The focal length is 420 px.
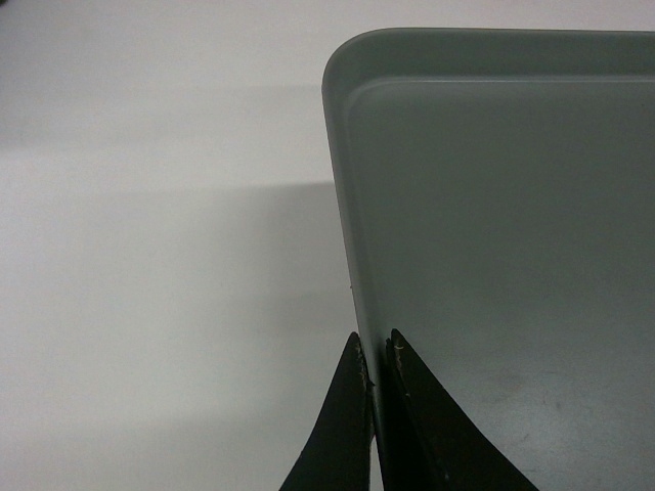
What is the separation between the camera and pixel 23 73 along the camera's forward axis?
0.288m

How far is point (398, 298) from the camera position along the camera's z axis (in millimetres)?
112

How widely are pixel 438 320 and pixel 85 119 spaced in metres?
0.265

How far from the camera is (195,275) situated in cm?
20.5

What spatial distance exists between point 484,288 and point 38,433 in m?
0.181

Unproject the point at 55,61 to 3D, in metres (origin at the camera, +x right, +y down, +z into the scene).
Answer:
(-0.203, -0.140, 0.299)

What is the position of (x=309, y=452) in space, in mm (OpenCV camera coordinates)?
(-4, 31, 65)

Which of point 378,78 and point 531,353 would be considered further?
point 378,78

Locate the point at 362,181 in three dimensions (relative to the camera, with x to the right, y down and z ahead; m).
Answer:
(0.009, -0.023, 0.131)

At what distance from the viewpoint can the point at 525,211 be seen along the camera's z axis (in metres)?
0.128

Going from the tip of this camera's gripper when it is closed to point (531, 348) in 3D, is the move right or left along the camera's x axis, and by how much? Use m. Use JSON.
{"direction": "right", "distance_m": 0.041}

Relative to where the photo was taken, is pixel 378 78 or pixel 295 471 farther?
pixel 378 78

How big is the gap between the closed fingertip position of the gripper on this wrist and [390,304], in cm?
1.5

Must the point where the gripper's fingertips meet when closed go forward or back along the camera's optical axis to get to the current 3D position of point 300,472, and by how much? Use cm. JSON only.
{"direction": "back", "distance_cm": 3.9}

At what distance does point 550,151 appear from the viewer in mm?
144

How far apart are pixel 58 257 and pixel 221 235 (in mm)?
79

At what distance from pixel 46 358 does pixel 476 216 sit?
0.186 metres

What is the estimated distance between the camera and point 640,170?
144mm

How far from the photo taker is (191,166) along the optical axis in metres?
0.244

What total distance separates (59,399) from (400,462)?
0.158m

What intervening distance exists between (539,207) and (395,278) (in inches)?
2.16

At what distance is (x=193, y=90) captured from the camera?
0.940ft

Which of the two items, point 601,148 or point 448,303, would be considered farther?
point 601,148

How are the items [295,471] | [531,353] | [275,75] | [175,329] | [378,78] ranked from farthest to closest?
[275,75]
[175,329]
[378,78]
[531,353]
[295,471]

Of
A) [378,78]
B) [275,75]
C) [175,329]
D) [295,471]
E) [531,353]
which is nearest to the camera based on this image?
[295,471]

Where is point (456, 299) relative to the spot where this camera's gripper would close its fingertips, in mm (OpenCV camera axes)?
(24, -10, 11)

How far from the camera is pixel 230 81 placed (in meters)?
0.294
